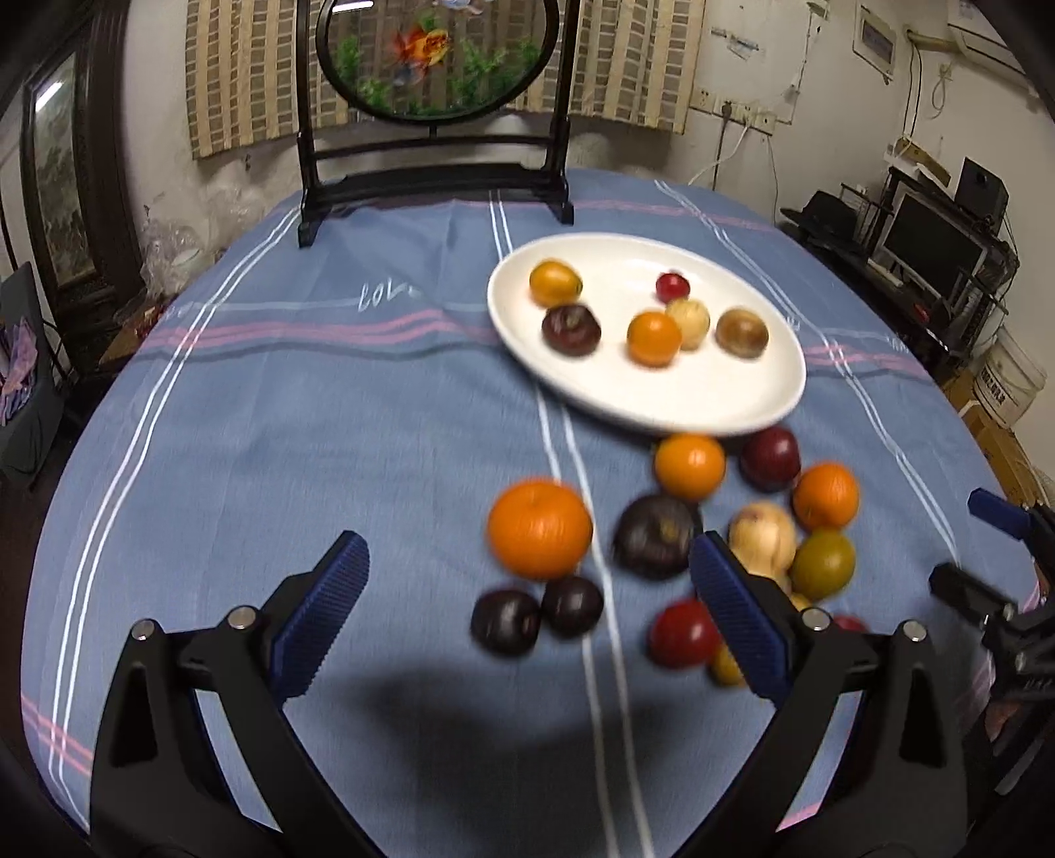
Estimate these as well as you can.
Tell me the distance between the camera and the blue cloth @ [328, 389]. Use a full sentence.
The camera's distance to the blue cloth @ [328, 389] comes out to 0.246 meters.
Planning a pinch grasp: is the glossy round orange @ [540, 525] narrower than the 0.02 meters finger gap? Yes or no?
No.
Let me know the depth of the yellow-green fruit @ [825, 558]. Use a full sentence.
The camera is separated from the yellow-green fruit @ [825, 558] by 0.155 meters.
